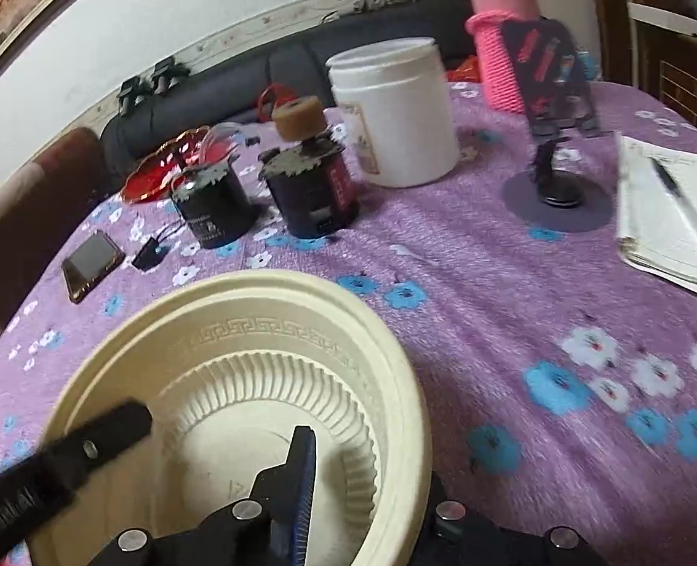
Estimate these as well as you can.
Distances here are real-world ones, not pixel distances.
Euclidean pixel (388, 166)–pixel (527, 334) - 16.6 cm
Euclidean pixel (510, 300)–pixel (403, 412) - 11.7 cm
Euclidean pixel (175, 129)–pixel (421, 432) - 147.9 cm
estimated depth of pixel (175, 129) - 124.3 cm
